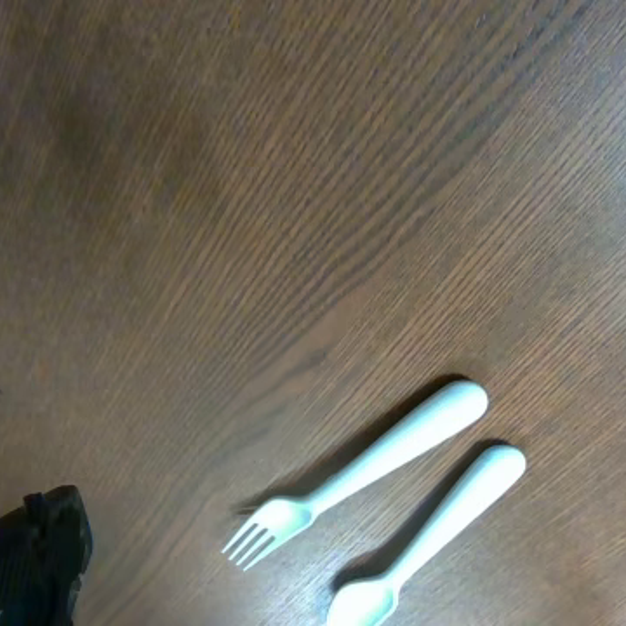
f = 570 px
### Work out how far left or right the white spoon at 374,593 is from the claw. Answer in millimeters. A rough figure will do.
right by 7

### Work out how far left or right the fork at 452,409 is from the claw. Answer in millimeters. A rough figure will do.
right by 40

### how far till the fingertips are even with the fork at 452,409
Answer in millimeters. A rough figure will do. Number only.
134

